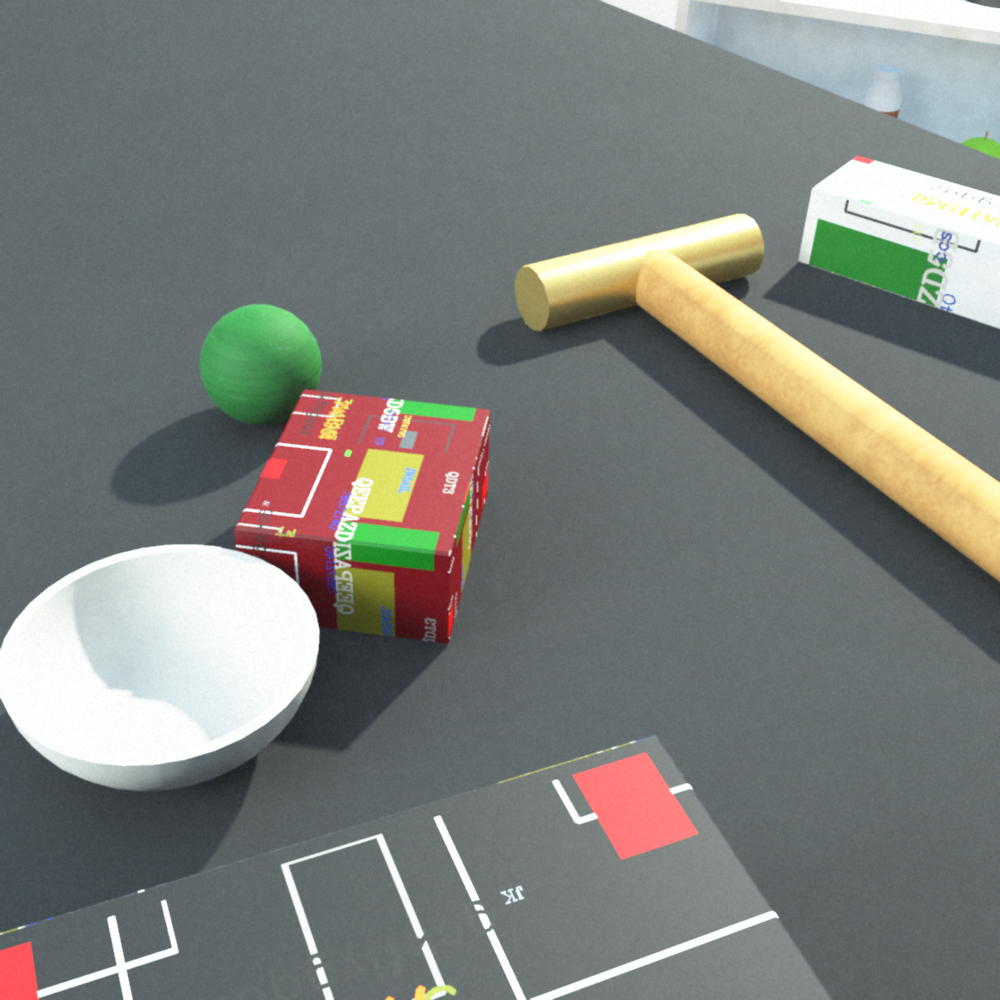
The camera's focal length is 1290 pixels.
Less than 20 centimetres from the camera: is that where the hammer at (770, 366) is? no
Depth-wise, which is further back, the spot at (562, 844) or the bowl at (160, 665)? bowl at (160, 665)
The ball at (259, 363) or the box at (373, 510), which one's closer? box
